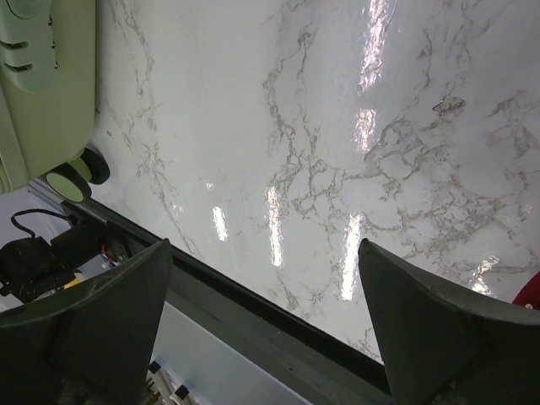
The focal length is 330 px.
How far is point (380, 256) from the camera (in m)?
0.120
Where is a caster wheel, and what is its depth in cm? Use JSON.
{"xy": [99, 172], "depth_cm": 40.6}
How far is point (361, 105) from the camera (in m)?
0.175
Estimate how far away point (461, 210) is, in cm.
17.1
